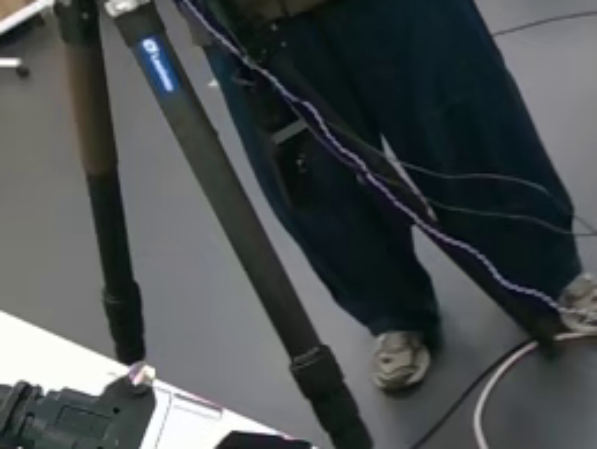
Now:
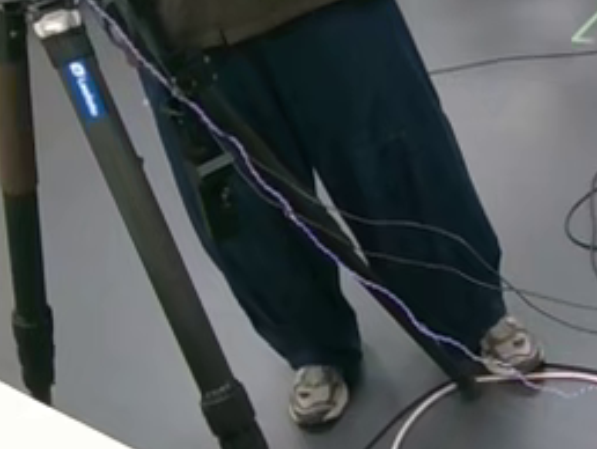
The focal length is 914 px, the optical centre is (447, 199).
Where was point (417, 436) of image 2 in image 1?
[501, 395]
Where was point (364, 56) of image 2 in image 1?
[426, 18]
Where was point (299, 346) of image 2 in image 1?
[378, 312]
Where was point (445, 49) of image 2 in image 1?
[502, 10]
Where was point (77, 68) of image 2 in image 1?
[150, 44]
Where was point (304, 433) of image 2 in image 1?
[389, 398]
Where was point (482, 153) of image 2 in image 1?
[547, 112]
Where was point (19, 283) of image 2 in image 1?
[107, 262]
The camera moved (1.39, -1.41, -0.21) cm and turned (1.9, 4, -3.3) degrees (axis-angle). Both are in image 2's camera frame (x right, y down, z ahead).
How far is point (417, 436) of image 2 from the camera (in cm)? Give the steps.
In image 1: (501, 395)
Lens distortion: small
With the camera's turn undone = (501, 395) rotated by (-1.9, -4, 3.3) degrees = (425, 428)
Shift in x = 425 - 417 = 8 px, too small to triangulate
Depth by eye: about 159.6 cm
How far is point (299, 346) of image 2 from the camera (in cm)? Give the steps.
In image 1: (378, 312)
Lens distortion: small
With the camera's turn undone = (378, 312) rotated by (-1.9, -4, 3.3) degrees = (306, 338)
Shift in y = 338 - 346 = -8 px, too small to triangulate
Depth by eye: about 172.6 cm
